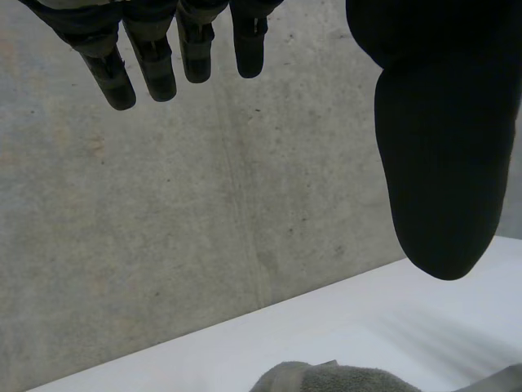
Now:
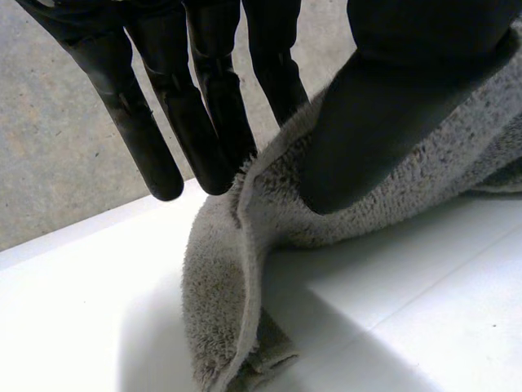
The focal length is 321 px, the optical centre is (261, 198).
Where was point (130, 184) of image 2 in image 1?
[180, 320]
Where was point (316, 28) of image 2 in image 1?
[361, 184]
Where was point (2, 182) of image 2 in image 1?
[77, 316]
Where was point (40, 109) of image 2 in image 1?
[119, 256]
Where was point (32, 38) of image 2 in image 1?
[124, 201]
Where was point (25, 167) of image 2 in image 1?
[98, 303]
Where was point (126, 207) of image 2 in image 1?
[174, 347]
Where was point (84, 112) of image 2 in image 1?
[153, 259]
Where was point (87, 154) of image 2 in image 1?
[149, 294]
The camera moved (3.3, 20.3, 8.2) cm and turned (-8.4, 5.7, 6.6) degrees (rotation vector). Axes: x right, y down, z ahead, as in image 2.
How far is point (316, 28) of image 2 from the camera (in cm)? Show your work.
Match in image 1: (361, 184)
Lens distortion: small
With the camera's turn undone = (361, 184) rotated by (8.4, -5.7, -6.6) degrees = (324, 128)
Shift in y = 128 - 28 = 100 px
Pixels from centre = 128 - 198 = -70 px
Depth = (focal length · move down - pixels from centre · move ahead) / shift = (321 · 20.3 - (-70) · 8.2) / 100 = (6516.3 - (-574)) / 100 = 7090.3 / 100 = 70.9 cm
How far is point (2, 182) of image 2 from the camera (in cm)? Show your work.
Match in image 1: (77, 316)
Lens distortion: small
With the camera's turn undone = (77, 316) rotated by (8.4, -5.7, -6.6) degrees = (55, 293)
Shift in y = 293 - 182 = 111 px
Pixels from centre = 293 - 198 = 95 px
Depth = (focal length · move down - pixels from centre · move ahead) / shift = (321 · 20.3 - 95 · 8.2) / 111 = (6516.3 - 779) / 111 = 5737.3 / 111 = 51.7 cm
